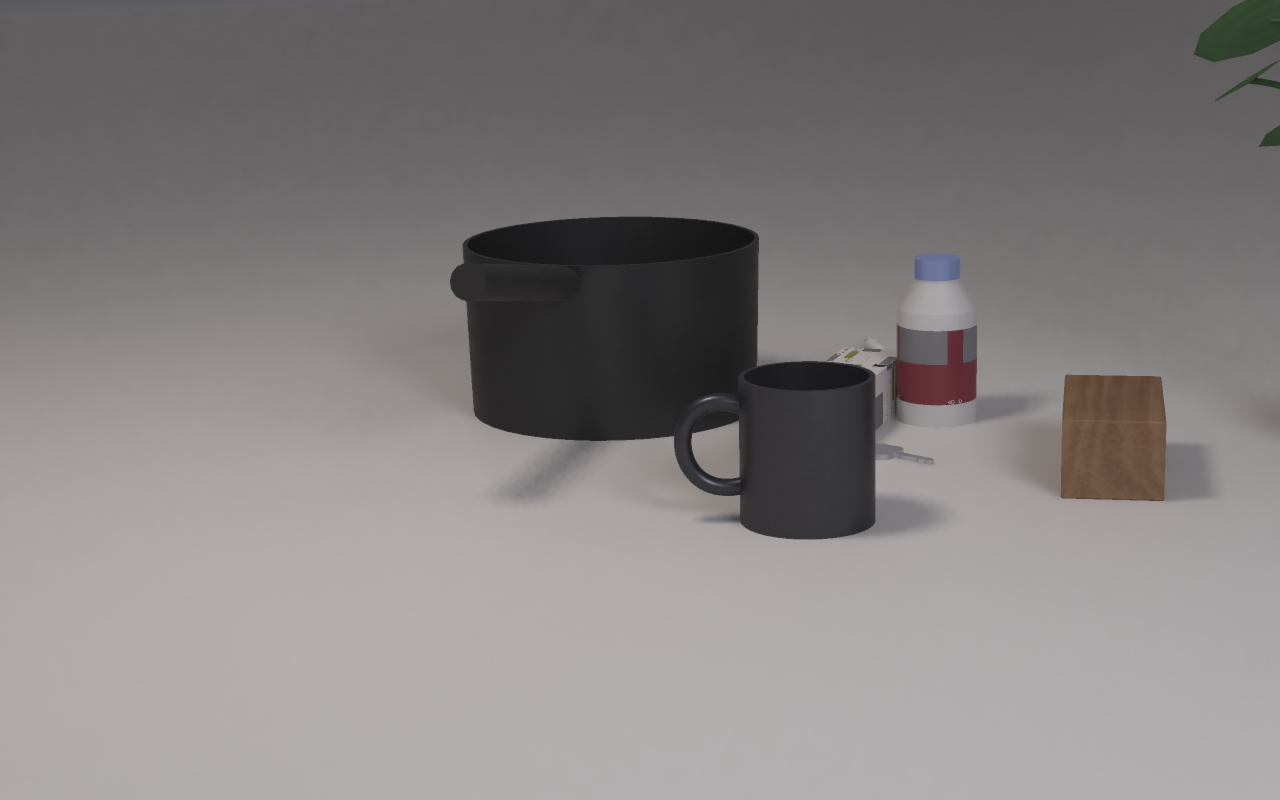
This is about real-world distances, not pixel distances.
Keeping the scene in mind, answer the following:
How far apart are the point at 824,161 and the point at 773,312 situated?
0.914m

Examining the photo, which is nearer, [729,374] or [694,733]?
[694,733]

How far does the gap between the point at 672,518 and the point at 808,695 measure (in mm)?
295

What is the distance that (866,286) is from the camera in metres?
2.017

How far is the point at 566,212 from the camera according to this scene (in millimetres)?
2461

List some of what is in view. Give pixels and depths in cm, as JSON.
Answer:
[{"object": "mug", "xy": [796, 449], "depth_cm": 128.4}, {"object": "key", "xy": [898, 453], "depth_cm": 145.8}]

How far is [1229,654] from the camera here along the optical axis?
1099 mm

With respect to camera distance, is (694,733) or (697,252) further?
(697,252)

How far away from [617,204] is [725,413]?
0.985 meters

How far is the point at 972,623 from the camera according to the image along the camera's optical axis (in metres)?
1.151

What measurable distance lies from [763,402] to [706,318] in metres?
0.241

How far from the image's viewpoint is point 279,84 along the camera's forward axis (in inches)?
152.56

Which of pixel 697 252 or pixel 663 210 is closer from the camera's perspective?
pixel 697 252

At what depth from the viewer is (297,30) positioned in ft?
16.465

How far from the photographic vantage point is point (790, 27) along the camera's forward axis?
4.778m

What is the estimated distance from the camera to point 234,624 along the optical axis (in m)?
1.177

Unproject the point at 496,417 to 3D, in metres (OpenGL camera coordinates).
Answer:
(-0.095, -0.012, -1.556)

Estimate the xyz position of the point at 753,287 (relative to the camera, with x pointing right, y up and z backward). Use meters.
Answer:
(0.075, 0.075, -1.564)
